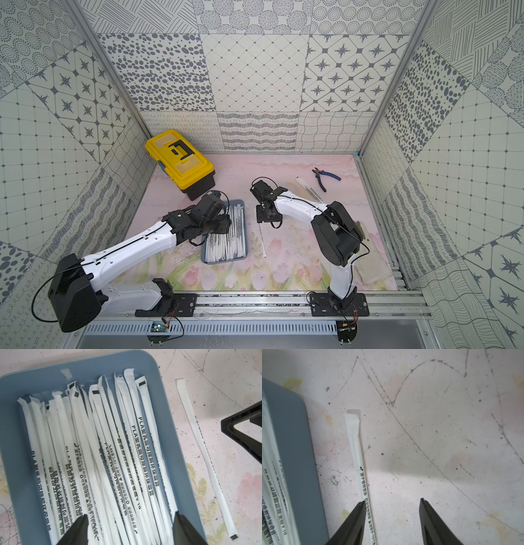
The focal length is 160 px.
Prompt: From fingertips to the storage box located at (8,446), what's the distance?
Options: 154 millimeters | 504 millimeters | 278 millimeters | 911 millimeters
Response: 154 millimeters

